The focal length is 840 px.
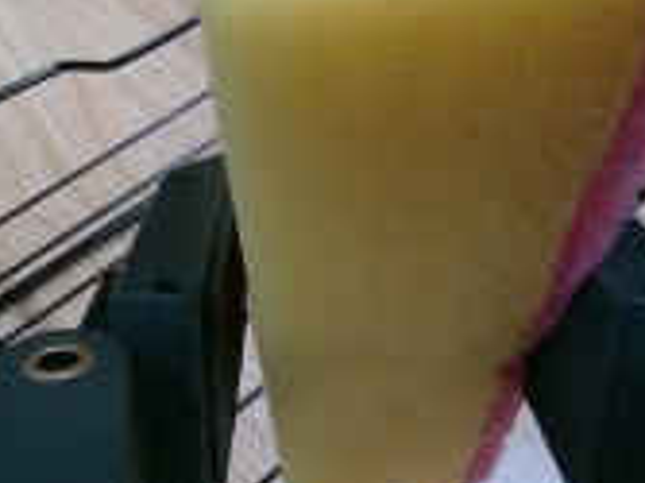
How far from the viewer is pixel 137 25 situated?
33.2 centimetres

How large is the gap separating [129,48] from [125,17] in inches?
0.82

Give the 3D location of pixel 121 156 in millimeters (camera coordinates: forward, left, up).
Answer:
(290, 70, 30)

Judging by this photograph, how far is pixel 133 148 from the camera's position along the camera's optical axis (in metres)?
0.292

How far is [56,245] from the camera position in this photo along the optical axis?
0.266 meters

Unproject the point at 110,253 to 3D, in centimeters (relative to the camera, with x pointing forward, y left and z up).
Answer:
(26.6, 6.7, -0.3)

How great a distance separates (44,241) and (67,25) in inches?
4.32

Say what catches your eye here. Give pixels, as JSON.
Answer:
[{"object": "sponge", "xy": [434, 86]}]

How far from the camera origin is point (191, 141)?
0.968 feet

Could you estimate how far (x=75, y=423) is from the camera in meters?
0.064

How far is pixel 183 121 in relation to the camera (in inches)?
11.82

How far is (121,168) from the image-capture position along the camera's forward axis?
288 millimetres

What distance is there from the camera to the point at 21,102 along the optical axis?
0.305 meters
